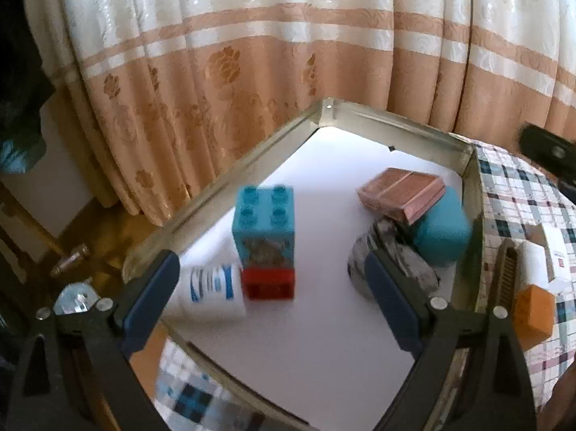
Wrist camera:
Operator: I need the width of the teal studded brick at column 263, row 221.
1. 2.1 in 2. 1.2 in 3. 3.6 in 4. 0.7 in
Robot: 2
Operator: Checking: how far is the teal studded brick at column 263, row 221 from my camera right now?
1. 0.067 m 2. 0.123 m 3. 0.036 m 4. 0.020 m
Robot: 2
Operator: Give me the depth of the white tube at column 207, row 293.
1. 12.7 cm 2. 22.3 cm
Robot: 1
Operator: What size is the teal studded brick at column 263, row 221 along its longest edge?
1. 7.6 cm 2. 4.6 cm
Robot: 2
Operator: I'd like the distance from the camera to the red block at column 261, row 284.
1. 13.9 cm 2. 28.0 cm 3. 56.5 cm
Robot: 1
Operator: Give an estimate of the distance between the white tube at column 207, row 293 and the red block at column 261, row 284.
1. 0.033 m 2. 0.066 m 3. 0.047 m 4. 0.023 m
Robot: 1
